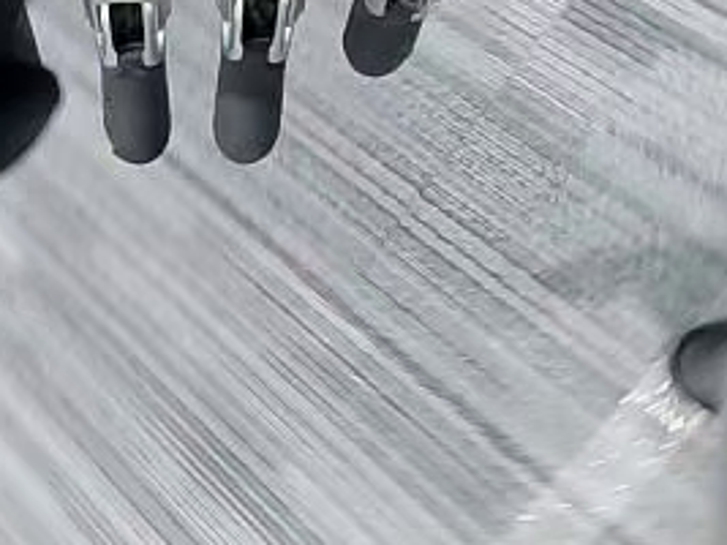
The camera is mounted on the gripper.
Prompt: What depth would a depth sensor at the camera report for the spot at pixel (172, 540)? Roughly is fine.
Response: It's 624 millimetres away.

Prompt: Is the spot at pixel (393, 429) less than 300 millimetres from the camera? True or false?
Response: False.

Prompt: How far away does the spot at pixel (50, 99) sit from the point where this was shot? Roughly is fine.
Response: The camera is 60 millimetres from the spot at pixel (50, 99).

